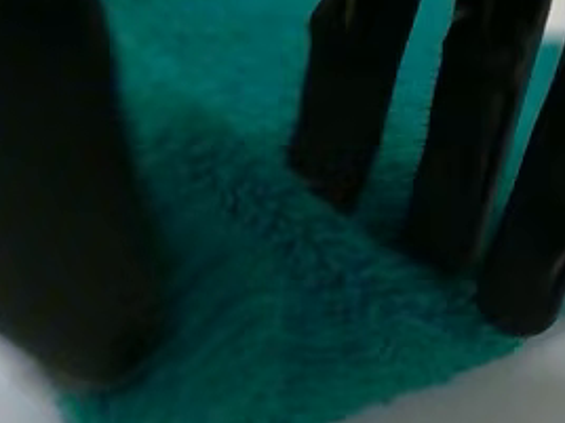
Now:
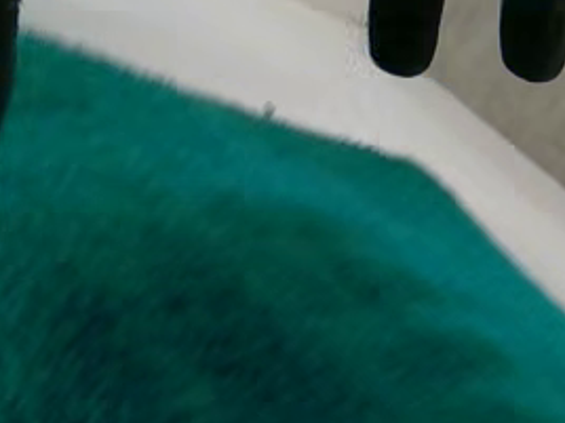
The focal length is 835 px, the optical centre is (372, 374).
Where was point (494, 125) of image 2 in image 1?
out of view
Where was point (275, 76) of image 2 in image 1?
out of view
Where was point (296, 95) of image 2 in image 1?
out of view
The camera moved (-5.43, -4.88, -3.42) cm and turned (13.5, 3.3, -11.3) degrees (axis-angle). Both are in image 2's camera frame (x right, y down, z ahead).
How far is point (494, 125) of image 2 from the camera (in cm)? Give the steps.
Match in image 1: out of view, so can't triangulate
Depth ~ 86.2 cm
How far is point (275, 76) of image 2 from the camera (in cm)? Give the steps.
Match in image 1: out of view, so can't triangulate
Depth ~ 55.2 cm
